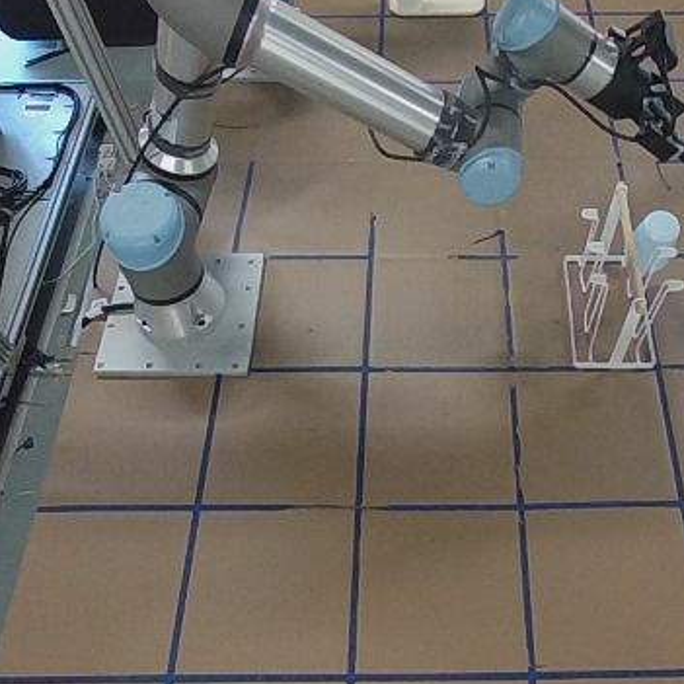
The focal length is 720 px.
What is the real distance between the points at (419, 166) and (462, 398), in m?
0.526
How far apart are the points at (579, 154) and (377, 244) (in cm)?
45.4
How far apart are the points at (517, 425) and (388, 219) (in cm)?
48.6
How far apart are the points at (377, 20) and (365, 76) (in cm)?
100.1
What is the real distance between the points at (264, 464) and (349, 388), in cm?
18.1
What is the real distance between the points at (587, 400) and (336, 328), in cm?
43.5
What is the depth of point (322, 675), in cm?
94.7
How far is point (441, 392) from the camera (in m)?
1.157
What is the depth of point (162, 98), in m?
0.978
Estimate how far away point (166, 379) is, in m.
1.171
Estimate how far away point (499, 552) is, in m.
1.027
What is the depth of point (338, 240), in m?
1.316
